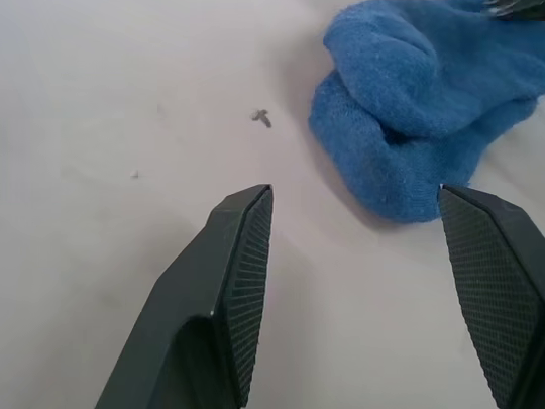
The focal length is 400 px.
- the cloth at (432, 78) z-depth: 16.2 centimetres
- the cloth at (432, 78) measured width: 8.8 centimetres
